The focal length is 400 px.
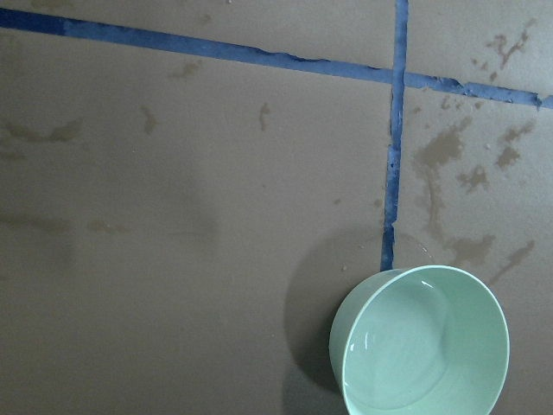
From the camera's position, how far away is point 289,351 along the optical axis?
26.7cm

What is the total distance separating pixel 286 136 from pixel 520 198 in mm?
197

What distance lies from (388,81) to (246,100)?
0.102m

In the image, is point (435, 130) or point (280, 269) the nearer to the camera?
point (280, 269)

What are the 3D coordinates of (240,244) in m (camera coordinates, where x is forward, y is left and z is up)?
(0.254, 0.023, -0.022)

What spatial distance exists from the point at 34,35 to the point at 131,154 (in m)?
0.080

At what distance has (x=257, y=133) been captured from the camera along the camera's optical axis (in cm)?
25.3

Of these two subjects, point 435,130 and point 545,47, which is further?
point 545,47

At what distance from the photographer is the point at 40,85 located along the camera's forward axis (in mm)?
218

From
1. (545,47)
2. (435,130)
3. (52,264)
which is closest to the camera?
(52,264)

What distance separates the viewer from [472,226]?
303mm

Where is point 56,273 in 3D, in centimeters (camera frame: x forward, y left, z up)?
(22.5, 12.4, -3.6)

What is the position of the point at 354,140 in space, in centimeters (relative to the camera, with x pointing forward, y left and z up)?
(27.3, -5.3, 4.7)

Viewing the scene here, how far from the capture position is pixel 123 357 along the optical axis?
238 mm

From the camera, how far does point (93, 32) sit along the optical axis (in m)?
0.224

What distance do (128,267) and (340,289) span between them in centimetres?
13.8

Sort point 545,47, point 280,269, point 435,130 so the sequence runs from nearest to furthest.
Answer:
point 280,269
point 435,130
point 545,47

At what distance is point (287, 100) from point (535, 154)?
208 millimetres

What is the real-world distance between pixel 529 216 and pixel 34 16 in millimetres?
363

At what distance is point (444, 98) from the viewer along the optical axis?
0.291 metres

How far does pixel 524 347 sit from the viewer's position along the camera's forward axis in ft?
1.059

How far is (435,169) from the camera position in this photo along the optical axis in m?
0.292

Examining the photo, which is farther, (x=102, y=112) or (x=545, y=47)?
(x=545, y=47)
